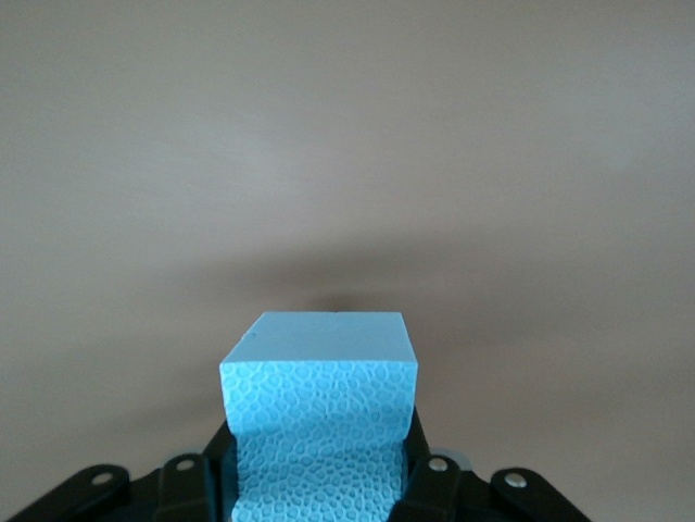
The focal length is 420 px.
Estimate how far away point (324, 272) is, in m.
0.290
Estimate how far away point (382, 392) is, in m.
0.133
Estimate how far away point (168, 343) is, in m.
0.281
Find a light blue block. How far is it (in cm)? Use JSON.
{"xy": [319, 383], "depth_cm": 13.1}
